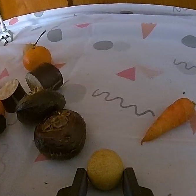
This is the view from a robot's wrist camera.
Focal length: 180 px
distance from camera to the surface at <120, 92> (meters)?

0.19 meters

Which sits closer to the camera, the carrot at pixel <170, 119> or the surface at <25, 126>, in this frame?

the carrot at pixel <170, 119>

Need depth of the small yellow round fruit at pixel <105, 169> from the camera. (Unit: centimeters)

11 centimeters

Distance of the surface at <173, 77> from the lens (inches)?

8 inches

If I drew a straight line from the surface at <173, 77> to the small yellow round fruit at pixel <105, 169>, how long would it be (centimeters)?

14 centimeters

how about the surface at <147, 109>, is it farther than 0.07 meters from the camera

yep

